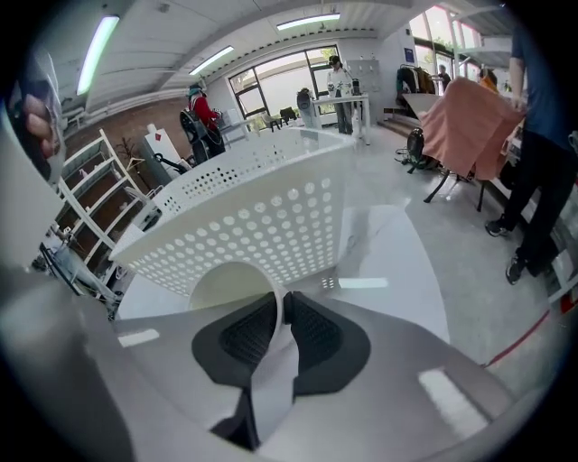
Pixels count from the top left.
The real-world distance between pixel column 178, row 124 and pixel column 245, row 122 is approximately three hundred centimetres.
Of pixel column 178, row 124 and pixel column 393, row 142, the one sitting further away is pixel column 178, row 124.
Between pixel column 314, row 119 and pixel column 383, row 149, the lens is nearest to pixel column 383, row 149.
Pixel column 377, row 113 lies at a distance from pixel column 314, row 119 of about one hundred ninety-three centimetres.
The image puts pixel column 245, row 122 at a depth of one hundred seventy-seven centimetres.
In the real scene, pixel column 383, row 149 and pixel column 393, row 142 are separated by forty-nine centimetres, point to point.
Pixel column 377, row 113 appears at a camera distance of two hundred seventy-six centimetres.
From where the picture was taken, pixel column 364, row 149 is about one hundred seventy-five centimetres away.
